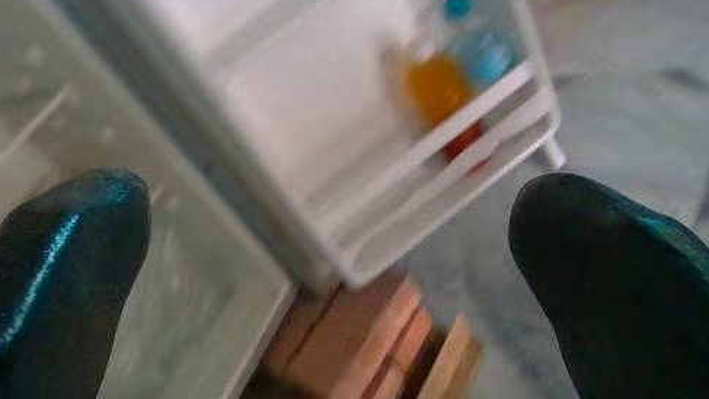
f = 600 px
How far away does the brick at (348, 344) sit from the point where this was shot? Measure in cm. 77.3 cm
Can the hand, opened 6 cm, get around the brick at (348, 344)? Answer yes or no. no
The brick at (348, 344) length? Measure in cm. 19.2 cm
